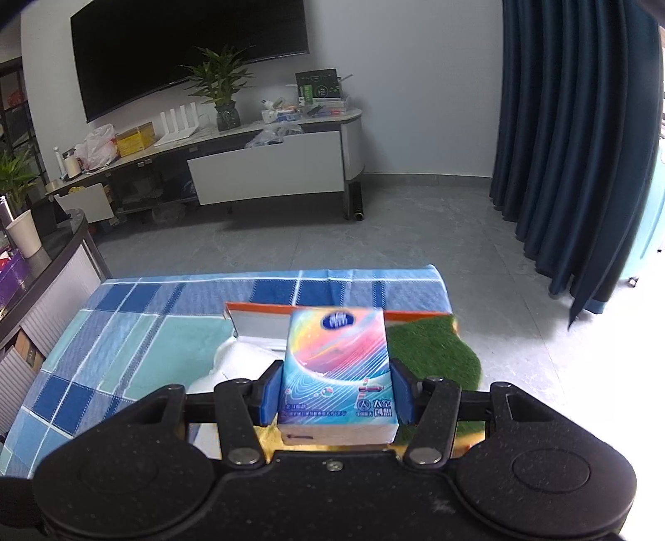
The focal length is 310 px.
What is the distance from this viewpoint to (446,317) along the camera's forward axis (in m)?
0.226

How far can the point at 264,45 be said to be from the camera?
3.259ft

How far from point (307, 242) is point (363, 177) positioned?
1.854 ft

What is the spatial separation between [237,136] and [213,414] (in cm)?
120.8

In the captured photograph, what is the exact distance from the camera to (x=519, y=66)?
819 millimetres

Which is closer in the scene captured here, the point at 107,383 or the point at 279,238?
the point at 107,383

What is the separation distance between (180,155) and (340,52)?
843 mm

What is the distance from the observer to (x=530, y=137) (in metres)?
0.910

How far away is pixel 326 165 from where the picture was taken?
102.5 centimetres

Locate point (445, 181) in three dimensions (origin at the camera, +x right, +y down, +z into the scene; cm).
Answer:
(56.8, -56.5, 143.9)

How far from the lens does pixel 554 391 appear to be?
1.962 feet

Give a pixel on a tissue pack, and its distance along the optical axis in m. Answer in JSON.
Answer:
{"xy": [337, 375], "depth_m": 0.120}

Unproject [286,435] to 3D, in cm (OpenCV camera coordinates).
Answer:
(-1.9, 5.6, 11.2)

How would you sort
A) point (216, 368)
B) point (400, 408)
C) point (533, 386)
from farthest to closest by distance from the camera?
point (533, 386), point (216, 368), point (400, 408)

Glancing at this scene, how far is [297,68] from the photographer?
111.7cm

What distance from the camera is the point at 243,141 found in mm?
1061

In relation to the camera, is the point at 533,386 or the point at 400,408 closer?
the point at 400,408

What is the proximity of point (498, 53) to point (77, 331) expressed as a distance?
1.714 meters
